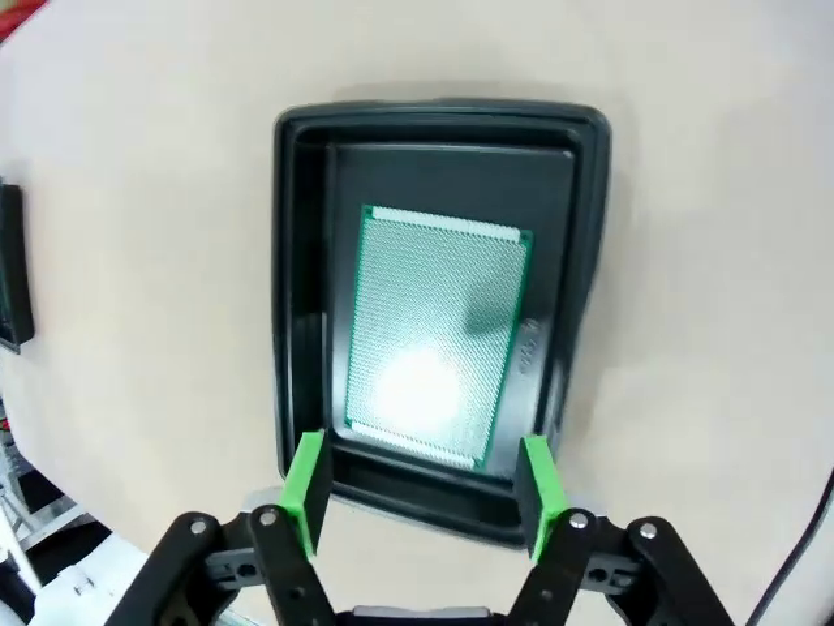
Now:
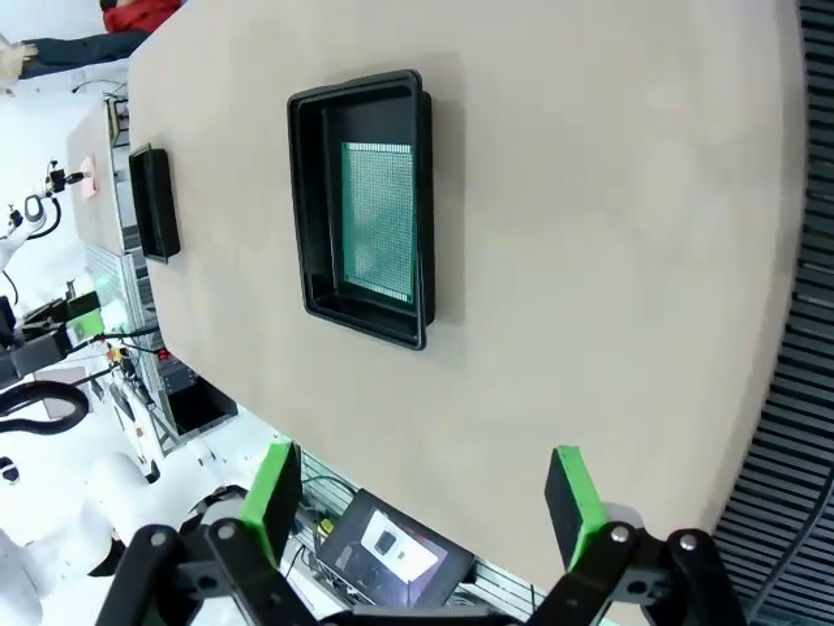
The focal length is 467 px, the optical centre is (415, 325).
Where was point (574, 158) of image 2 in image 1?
[781, 281]
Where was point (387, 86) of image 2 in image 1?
[526, 124]
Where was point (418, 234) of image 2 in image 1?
[565, 385]
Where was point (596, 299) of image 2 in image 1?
[770, 451]
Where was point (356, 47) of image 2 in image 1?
[413, 46]
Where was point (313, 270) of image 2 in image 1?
[301, 415]
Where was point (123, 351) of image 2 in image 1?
out of view
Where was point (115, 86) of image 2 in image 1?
out of view
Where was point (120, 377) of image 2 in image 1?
out of view
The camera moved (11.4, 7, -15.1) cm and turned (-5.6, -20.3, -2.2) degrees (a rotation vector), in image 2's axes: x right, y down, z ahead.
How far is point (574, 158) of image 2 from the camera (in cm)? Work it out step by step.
Same point in image 1: (781, 281)
Lens distortion: too large to triangulate
Depth ≈ 24.1 cm
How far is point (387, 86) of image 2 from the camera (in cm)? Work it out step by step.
Same point in image 1: (526, 124)
Lens distortion: too large to triangulate
Depth ≈ 27.8 cm
